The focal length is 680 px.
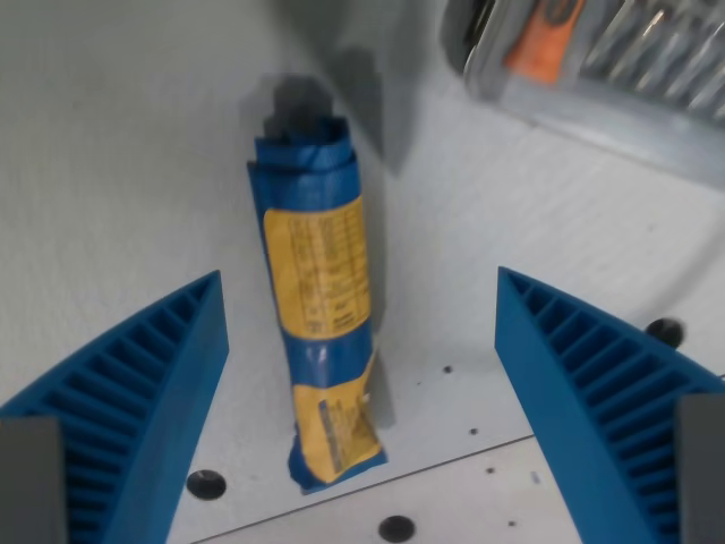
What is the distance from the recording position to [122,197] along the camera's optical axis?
251mm

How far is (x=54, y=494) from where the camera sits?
0.086 m

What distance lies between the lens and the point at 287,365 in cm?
28.7

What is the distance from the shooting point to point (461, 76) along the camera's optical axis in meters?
0.235

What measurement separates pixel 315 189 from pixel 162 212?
0.071 m

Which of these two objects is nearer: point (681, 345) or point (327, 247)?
point (327, 247)

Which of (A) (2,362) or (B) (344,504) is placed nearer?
(A) (2,362)

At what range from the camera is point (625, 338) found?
4.44 inches

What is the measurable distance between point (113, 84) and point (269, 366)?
0.124 m

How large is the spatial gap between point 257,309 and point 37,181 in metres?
0.092

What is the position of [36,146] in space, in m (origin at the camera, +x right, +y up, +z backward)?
(-0.115, 0.046, -0.242)

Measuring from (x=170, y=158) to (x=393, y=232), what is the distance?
8.6cm

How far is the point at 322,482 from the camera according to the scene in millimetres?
276

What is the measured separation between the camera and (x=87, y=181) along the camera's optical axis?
24.8 cm

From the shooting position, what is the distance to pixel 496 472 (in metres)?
0.318

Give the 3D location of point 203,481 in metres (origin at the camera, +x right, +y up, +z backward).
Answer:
(-0.074, -0.092, -0.315)

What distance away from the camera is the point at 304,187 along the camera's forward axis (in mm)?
217

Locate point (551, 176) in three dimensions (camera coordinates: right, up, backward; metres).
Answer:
(0.068, 0.038, -0.253)

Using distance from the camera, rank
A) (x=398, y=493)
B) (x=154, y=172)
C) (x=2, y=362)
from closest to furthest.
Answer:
(x=154, y=172)
(x=2, y=362)
(x=398, y=493)

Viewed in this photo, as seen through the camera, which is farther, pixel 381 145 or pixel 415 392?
pixel 415 392

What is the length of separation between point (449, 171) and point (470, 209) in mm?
17

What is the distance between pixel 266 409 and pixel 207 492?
0.055 metres

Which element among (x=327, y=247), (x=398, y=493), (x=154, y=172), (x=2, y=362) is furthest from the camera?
(x=398, y=493)
